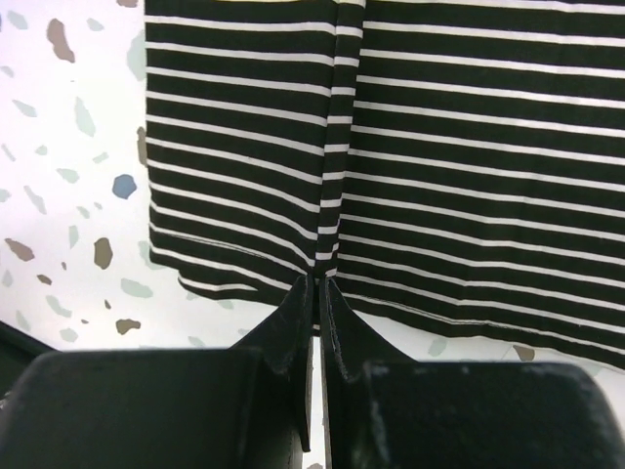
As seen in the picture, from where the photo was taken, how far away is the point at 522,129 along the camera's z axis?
143mm

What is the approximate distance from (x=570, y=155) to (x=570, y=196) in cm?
1.6

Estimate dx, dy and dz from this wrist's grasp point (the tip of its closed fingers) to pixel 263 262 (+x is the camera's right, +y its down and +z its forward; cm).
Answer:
(-2.7, -0.7, 4.3)

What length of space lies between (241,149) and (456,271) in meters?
0.11

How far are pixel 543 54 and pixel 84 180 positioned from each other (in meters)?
0.22

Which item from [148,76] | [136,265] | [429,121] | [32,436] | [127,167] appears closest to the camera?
[32,436]

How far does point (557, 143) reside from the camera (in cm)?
14.2

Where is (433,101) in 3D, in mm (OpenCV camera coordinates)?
(43, -54, 147)

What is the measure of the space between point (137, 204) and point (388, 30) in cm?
14.8

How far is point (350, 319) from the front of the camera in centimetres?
9.8

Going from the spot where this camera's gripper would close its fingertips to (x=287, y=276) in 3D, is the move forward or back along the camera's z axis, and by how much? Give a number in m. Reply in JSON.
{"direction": "forward", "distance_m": 0.041}

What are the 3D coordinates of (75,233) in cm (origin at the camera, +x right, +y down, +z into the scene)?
(-14.0, -0.4, 21.8)

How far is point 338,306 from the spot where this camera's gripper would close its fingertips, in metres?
0.04

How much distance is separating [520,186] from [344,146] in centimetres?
7.1

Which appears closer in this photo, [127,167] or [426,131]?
[426,131]

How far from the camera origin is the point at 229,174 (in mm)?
180

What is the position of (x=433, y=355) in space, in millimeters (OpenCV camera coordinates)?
(56, 56, 189)

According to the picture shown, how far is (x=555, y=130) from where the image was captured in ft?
0.46

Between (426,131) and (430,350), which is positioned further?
(430,350)

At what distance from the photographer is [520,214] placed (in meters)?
0.15

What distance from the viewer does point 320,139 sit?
156 millimetres

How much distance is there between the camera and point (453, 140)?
0.493ft

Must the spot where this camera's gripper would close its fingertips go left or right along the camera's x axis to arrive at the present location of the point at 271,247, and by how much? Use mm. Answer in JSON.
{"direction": "left", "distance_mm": 22}

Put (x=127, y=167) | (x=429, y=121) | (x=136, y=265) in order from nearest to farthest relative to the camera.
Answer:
(x=429, y=121)
(x=127, y=167)
(x=136, y=265)

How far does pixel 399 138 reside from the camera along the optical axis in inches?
6.09

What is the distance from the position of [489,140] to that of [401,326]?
0.306 feet

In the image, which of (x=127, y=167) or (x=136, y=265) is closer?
(x=127, y=167)
